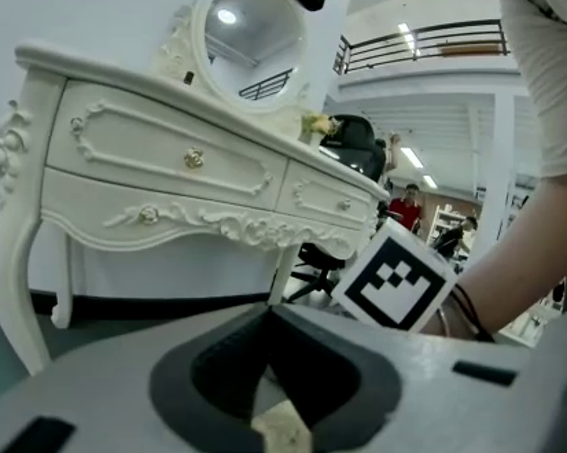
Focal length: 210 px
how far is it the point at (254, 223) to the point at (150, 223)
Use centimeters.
20.1 cm
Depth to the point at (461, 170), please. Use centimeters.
Depth: 412.3 cm.
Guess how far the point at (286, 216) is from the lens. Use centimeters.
About 47.3 cm from the camera.
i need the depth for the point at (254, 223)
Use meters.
0.419 m, roughly.
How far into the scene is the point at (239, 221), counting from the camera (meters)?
About 0.392 m from the camera.
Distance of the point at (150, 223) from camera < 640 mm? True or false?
true
